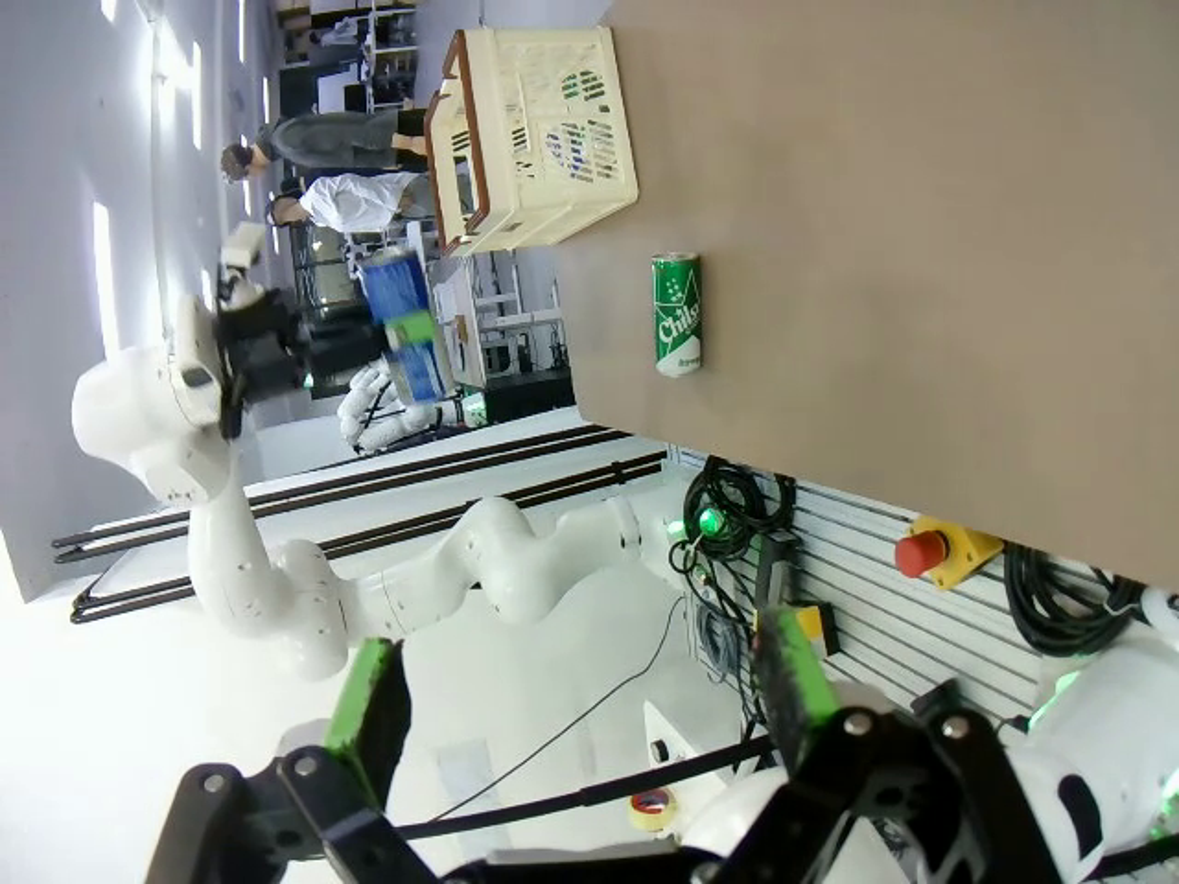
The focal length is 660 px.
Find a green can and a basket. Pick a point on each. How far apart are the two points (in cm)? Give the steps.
Green can: pixel (675, 314), depth ≈ 71.1 cm
Basket: pixel (544, 139), depth ≈ 74.7 cm
Difference across the image ≈ 27.5 cm
Depth difference = 74.7 - 71.1 = 3.6 cm
Straight-line distance = sqrt(difference across the image^2 + depth difference^2) = sqrt(27.5^2 + 3.6^2) = 27.7 cm
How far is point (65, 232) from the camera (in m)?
2.44
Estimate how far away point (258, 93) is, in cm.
595.7
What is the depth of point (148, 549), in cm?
162.9
